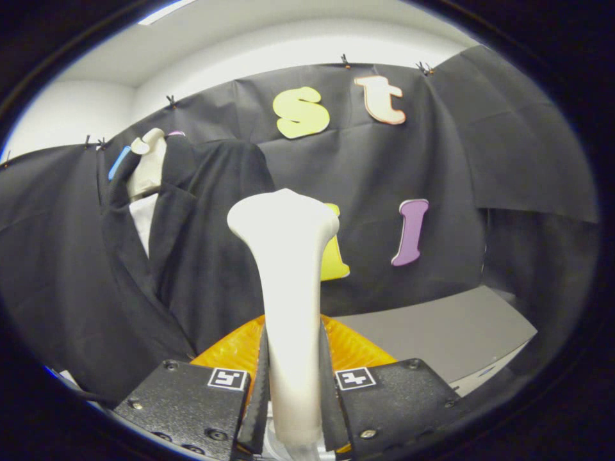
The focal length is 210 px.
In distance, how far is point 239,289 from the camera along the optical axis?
0.885 ft

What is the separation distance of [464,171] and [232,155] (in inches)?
32.22

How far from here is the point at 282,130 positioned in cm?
64.7

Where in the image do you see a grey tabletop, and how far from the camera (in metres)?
(444, 333), 0.343 metres

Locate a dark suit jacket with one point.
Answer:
[182, 256]

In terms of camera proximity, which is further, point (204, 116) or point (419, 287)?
point (419, 287)

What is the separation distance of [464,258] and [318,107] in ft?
2.921

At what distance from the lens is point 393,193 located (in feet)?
2.246

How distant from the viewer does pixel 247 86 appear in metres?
0.615

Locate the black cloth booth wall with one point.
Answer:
(457,192)

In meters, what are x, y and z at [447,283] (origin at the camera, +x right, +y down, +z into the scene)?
(0.631, 0.263, 0.759)

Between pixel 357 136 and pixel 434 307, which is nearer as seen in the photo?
pixel 434 307

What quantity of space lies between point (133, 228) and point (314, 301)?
0.345m

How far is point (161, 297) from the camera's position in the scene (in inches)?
10.49

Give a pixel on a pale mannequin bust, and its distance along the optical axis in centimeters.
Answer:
(147, 169), 28.2 centimeters

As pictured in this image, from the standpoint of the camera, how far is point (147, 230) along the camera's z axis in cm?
27.7

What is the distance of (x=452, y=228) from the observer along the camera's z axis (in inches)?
27.95

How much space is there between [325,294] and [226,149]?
64.2 cm

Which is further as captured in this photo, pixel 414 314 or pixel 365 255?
pixel 365 255

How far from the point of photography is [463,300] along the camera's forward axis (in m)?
0.435

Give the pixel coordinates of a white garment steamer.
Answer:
(288,282)

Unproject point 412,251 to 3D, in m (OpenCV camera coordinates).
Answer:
(0.422, 0.091, 0.762)
